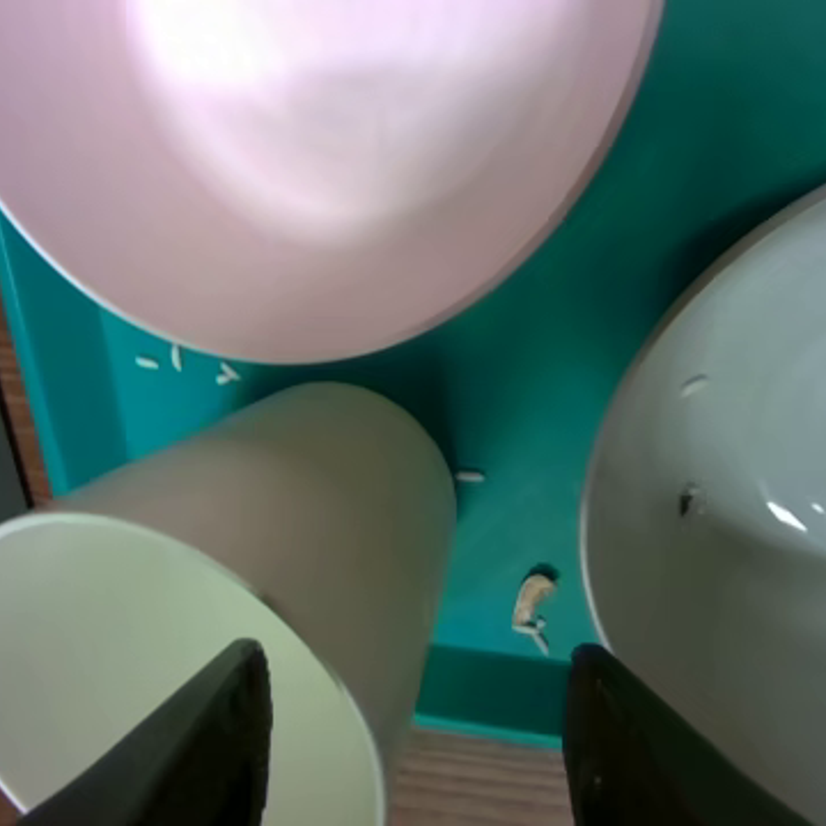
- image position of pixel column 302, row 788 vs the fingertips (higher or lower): lower
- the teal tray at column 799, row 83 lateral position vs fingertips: 6.7 cm to the right
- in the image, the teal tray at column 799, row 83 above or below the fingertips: above
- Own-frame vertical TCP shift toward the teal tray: up
